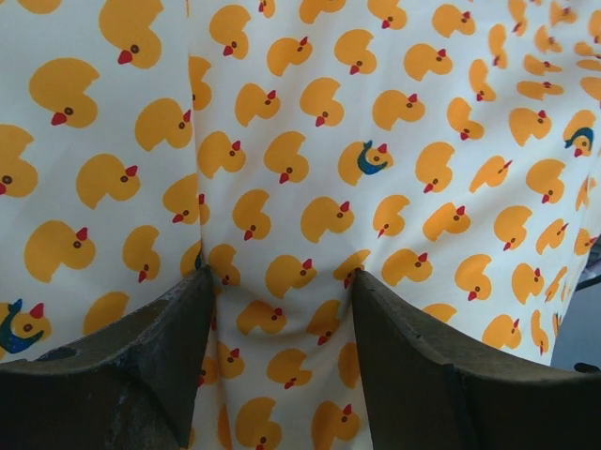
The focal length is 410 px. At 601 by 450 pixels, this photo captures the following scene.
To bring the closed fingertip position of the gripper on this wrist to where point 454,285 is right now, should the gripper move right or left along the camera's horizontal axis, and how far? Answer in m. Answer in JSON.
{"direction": "right", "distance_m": 0.066}

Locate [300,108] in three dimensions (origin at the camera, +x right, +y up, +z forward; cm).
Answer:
(0.0, 4.0, 13.8)

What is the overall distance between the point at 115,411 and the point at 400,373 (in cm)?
5.6

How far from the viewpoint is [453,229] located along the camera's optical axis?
158mm

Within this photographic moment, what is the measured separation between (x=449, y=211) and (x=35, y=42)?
148 millimetres

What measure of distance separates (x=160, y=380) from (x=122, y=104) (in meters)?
0.084

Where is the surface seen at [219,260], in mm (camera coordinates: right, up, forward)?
(-27, -12, 135)

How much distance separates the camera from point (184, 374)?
0.104 meters

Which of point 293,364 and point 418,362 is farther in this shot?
point 293,364

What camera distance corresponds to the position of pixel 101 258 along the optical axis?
0.124 metres

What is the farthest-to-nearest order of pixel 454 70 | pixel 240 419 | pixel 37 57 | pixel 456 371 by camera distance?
pixel 454 70 > pixel 240 419 > pixel 37 57 > pixel 456 371

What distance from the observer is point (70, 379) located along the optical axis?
4.8cm

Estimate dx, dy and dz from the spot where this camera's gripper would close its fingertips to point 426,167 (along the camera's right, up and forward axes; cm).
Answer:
(5.4, 4.0, 0.3)

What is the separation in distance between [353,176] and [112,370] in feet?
0.335

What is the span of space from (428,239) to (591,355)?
1.748 feet

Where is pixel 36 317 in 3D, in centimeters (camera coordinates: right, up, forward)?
(-7.9, -2.8, 11.7)

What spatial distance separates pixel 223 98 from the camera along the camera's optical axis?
13.5cm

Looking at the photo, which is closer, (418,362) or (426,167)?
(418,362)

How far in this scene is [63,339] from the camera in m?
0.120

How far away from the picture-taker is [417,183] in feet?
0.494

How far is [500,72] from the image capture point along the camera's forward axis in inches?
6.81

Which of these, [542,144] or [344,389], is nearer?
[344,389]

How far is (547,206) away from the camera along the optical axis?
0.171 metres

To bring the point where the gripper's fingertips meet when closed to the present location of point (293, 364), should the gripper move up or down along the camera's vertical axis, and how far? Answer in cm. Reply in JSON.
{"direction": "down", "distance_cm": 3.0}

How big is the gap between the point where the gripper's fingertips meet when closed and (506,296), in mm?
91

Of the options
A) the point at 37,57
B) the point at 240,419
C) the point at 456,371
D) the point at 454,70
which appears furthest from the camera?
the point at 454,70

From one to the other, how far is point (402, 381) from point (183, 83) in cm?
10.7
